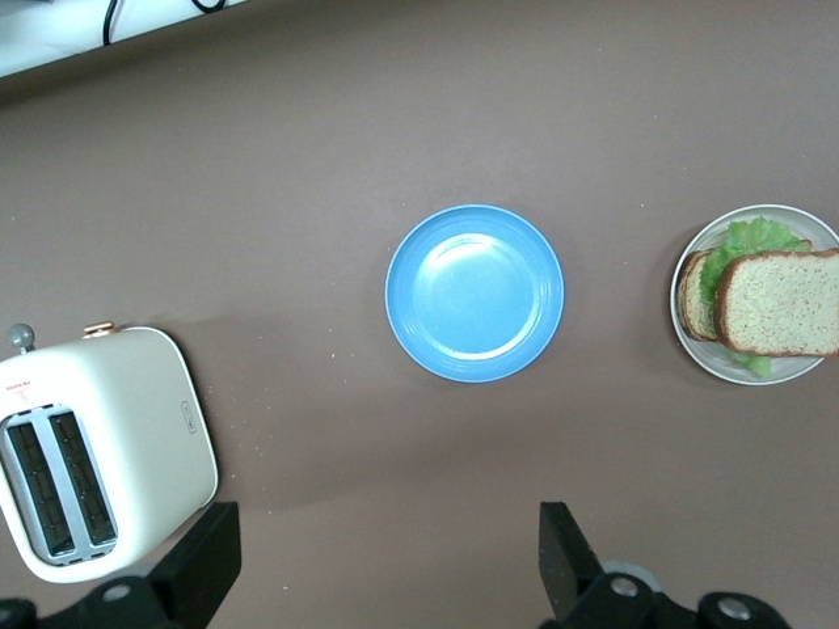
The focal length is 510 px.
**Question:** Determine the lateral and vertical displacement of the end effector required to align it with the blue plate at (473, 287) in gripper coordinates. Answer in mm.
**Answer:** right: 67 millimeters, up: 63 millimeters

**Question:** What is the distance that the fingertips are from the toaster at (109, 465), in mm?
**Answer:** 411 millimeters

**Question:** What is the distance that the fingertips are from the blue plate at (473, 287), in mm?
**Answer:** 438 millimeters

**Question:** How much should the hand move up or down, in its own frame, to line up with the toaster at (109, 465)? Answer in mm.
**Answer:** down: 96 millimeters

